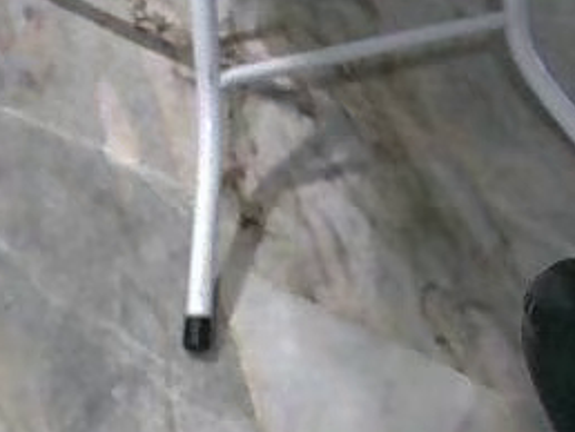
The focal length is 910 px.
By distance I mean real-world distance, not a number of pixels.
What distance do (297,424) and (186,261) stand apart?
0.194 m

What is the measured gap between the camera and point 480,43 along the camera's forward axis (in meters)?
1.130

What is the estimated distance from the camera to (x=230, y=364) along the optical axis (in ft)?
2.693

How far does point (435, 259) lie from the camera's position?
36.28 inches

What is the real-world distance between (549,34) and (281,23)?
0.334 metres

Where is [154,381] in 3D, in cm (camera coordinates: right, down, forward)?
(-11.9, 15.0, 79.9)

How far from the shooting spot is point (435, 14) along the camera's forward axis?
115.5 centimetres

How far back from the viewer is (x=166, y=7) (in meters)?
1.098

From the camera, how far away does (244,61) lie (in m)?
1.060

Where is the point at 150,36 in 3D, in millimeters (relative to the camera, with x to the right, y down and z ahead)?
(-163, -212, 1064)

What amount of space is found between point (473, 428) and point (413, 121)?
368mm

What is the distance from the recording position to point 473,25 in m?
0.937

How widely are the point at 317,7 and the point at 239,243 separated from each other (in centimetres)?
37.9

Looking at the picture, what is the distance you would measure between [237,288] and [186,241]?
7.2cm

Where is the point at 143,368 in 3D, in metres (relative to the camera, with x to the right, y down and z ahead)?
(-0.130, 0.139, 0.804)

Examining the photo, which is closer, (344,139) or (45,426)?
(45,426)

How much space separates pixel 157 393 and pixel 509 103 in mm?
543

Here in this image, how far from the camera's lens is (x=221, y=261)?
2.906 ft

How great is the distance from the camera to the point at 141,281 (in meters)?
0.857
